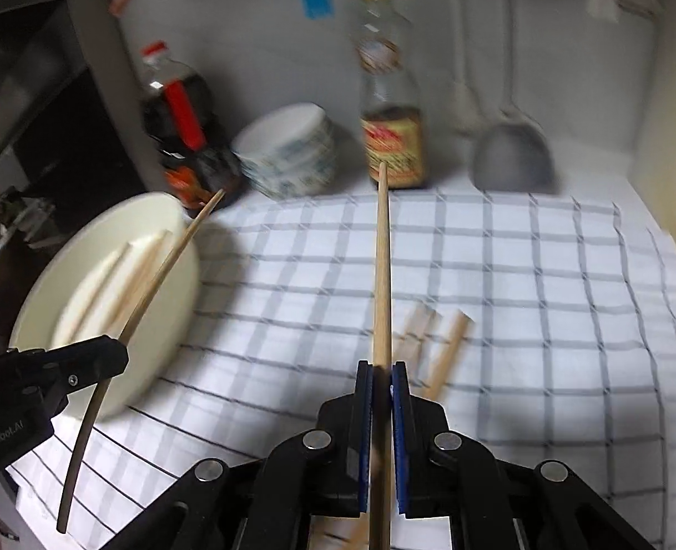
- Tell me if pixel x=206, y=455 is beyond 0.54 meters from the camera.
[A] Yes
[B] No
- B
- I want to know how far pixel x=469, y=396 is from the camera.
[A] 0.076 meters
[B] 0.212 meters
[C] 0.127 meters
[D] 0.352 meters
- B
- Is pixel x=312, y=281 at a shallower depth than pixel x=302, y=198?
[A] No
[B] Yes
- B
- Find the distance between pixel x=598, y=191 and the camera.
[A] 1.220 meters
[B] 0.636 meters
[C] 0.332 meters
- C
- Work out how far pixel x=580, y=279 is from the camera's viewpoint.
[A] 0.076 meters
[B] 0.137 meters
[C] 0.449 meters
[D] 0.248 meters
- D
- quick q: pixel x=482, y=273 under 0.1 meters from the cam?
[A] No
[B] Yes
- A
